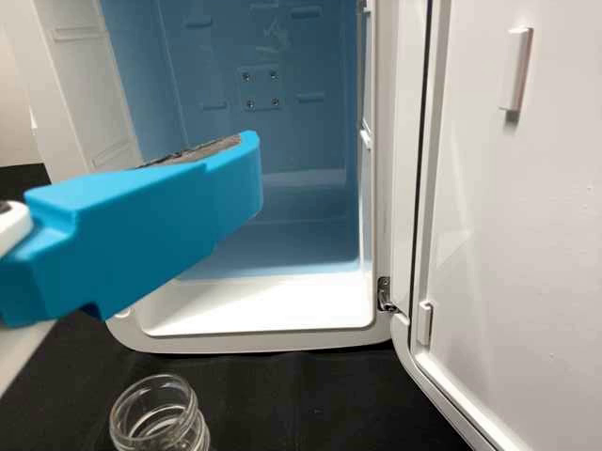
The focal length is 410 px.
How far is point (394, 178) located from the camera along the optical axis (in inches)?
11.49

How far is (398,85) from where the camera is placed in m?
0.27

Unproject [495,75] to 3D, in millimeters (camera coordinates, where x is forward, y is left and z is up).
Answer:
(202, -96, 74)

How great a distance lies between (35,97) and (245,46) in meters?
0.24

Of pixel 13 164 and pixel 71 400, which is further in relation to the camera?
pixel 13 164

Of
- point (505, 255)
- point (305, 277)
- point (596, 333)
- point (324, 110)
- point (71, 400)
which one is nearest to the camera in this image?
point (596, 333)

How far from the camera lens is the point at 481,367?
26.1 cm

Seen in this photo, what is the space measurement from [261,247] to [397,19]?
31.5 centimetres

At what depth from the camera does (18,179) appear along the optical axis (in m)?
0.98

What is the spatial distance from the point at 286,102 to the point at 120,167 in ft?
0.72

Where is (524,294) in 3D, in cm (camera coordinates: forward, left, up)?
(21.5, -11.8, -3.6)

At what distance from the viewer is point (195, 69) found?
47.4 centimetres

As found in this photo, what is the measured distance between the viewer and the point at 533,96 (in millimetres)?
185

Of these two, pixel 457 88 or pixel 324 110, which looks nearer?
pixel 457 88

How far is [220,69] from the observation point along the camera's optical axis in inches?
18.70

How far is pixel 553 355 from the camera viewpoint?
0.679ft

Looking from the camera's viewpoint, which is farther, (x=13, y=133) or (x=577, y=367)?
(x=13, y=133)

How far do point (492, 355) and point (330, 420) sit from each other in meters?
0.14

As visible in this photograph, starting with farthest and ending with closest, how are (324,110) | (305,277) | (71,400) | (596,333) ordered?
(324,110) → (305,277) → (71,400) → (596,333)

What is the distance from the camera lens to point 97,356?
1.335 ft

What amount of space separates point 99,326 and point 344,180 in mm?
338

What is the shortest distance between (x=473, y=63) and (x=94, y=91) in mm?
275

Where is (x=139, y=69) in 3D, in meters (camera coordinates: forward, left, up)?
(0.403, 0.153, 0.153)
